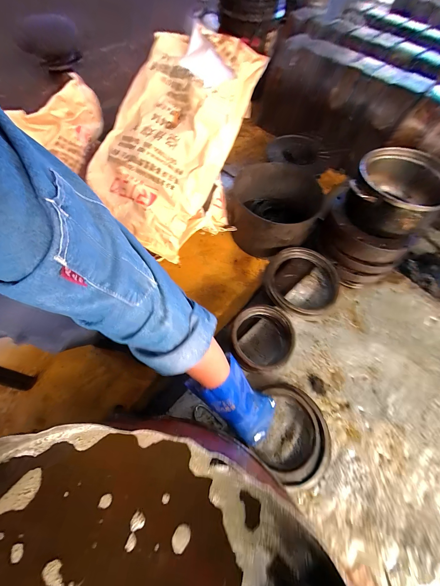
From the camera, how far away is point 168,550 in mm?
251

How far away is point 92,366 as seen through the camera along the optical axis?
60.5cm

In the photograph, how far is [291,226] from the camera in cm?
65.1

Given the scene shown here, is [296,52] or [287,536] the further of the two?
[296,52]

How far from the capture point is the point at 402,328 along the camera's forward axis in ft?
2.396

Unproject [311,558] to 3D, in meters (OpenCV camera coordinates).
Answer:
(0.099, 0.287, 0.255)

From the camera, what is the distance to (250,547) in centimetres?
25.8

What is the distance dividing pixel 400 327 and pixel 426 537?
0.487 metres

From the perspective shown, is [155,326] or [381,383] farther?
[381,383]

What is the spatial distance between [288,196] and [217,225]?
0.970 ft

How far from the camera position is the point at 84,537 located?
25.1cm

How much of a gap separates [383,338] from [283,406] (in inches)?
15.37

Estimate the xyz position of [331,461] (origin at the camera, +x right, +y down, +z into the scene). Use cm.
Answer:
(25.3, 38.5, 53.8)

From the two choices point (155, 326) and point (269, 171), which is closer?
point (155, 326)

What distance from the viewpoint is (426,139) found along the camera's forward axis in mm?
902

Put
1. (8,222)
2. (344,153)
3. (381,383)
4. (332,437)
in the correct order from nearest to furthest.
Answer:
(8,222) → (332,437) → (381,383) → (344,153)

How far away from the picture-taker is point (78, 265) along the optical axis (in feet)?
0.593

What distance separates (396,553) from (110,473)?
0.610 metres

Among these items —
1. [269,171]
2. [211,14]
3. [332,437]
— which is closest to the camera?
[332,437]

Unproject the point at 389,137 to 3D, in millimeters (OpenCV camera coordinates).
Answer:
(653, -601, 913)

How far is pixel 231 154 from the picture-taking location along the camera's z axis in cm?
105.7

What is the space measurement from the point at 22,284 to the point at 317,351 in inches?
26.00

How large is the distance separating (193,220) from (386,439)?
759 mm
